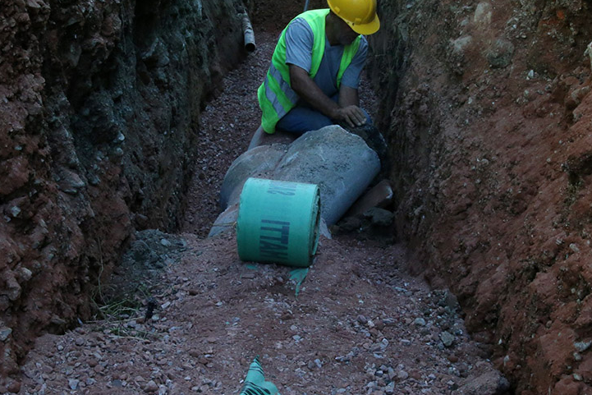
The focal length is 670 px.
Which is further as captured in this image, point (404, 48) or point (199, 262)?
point (404, 48)

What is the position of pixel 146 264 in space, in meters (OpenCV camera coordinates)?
(-0.86, 0.38, 3.77)

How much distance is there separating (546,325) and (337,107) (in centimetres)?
352

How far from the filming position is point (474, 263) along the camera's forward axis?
130 inches

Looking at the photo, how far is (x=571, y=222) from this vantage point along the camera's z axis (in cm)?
262

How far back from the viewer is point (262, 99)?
615 cm

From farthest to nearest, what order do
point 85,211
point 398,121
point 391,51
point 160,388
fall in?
1. point 391,51
2. point 398,121
3. point 85,211
4. point 160,388

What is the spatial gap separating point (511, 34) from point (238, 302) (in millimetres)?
2026

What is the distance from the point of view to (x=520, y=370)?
2.61 meters

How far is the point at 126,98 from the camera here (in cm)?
427

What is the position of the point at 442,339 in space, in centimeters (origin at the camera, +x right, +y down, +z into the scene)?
(67, 65, 310)

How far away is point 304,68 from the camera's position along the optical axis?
18.9ft

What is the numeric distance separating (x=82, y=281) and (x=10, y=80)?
1.01 m

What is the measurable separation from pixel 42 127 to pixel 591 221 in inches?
92.1

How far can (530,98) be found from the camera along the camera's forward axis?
3315mm

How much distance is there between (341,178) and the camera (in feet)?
16.3

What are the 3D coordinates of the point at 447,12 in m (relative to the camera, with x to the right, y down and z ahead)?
(1.01, -1.24, 4.49)

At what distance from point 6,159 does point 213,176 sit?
3.69 metres

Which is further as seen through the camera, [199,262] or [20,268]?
[199,262]

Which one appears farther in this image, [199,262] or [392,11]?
[392,11]

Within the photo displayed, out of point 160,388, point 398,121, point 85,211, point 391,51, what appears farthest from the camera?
point 391,51

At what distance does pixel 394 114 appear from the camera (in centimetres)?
548

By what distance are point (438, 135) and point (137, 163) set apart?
195 centimetres
